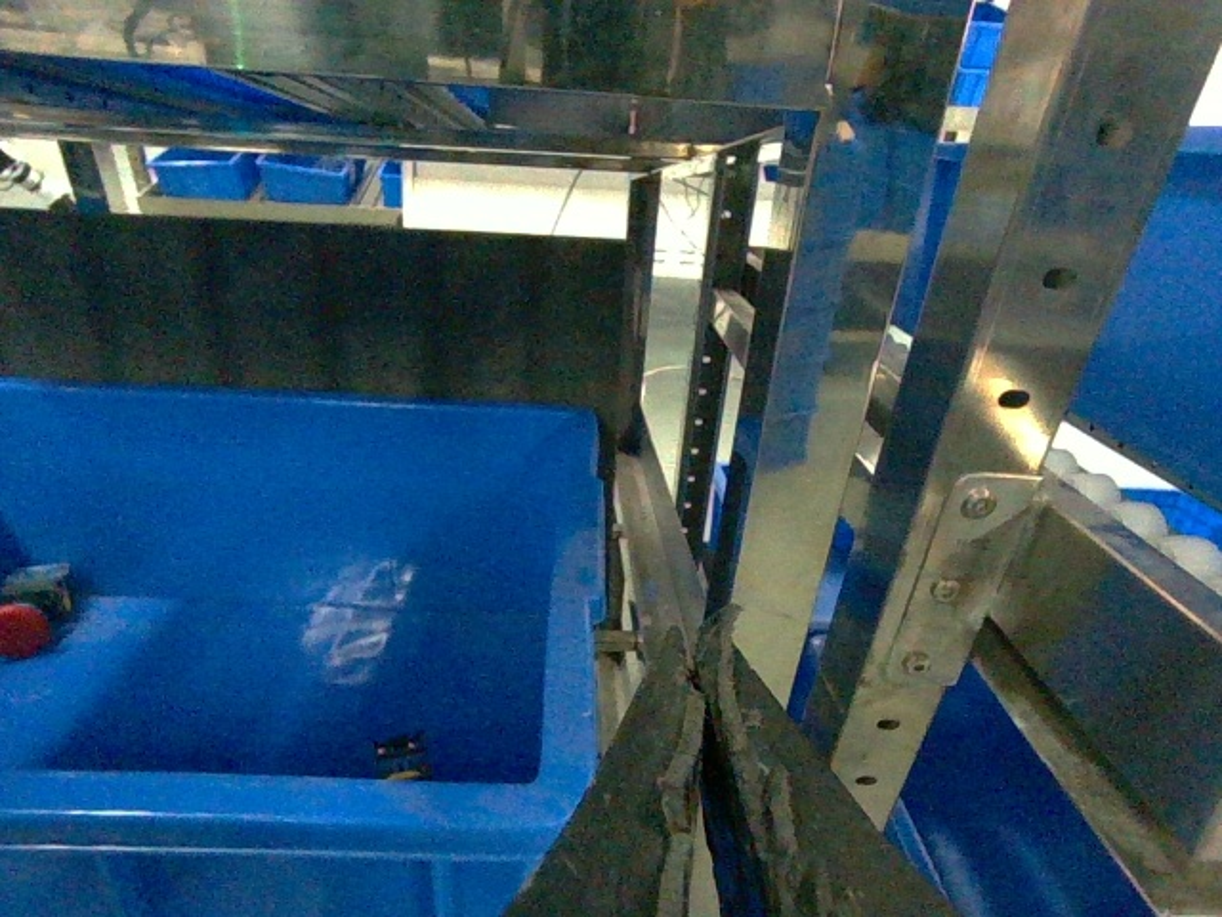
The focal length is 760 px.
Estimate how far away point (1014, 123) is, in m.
0.256
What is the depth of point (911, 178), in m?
0.219
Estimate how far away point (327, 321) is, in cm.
50.9
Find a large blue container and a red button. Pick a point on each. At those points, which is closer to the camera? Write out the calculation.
Large blue container: at (319, 577), depth ≈ 56.9 cm
Red button: at (23, 625), depth ≈ 49.8 cm
Depths: 49.8 < 56.9
Closer: red button
